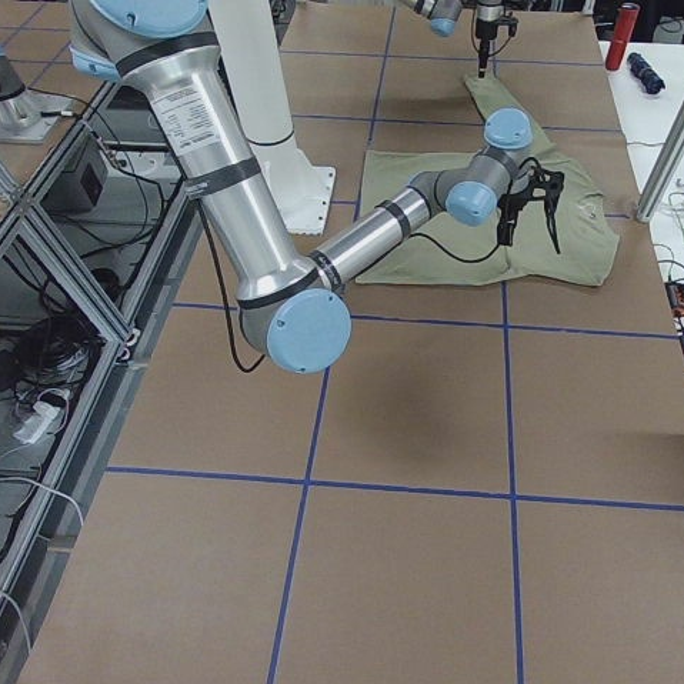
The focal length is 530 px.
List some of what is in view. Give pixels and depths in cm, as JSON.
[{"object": "red cylindrical bottle", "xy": [626, 22], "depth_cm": 196.1}, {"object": "white power strip", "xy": [33, 429], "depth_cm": 185.1}, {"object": "dark blue folded umbrella", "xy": [646, 76], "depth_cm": 200.9}, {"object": "orange black electronics board", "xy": [680, 292], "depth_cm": 137.9}]
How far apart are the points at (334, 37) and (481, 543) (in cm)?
191.1
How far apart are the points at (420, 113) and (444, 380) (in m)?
1.01
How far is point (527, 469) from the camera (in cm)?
103.9
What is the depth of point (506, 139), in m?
0.85
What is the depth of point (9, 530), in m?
1.68
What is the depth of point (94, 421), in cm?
200.3
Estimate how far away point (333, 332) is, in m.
0.71
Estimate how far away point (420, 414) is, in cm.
110.5
